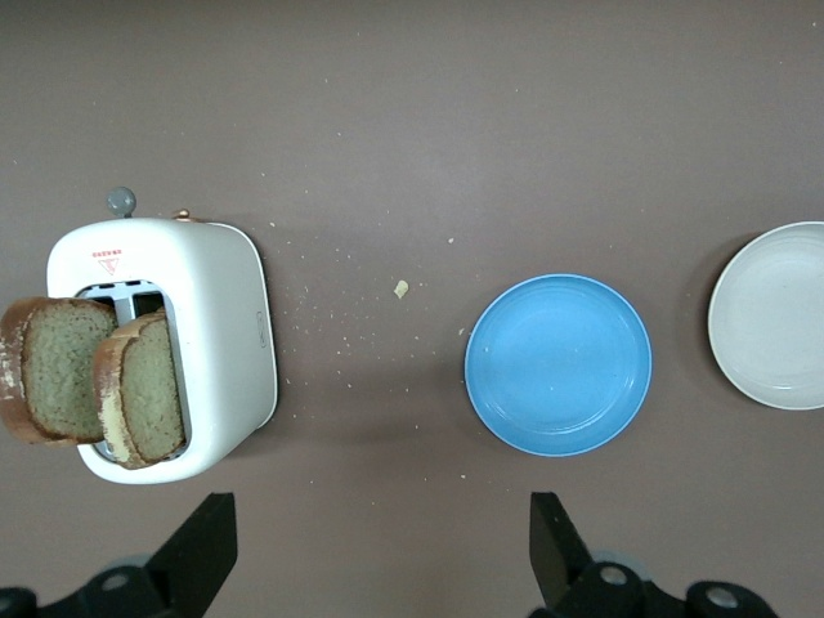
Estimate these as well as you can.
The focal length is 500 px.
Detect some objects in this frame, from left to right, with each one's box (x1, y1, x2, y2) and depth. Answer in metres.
bread slice: [0, 297, 117, 444]; 0.340 m
white toaster: [46, 188, 278, 484]; 0.419 m
bread slice: [93, 309, 185, 469]; 0.353 m
blue plate: [465, 274, 651, 456]; 0.551 m
white plate: [708, 221, 824, 409]; 0.521 m

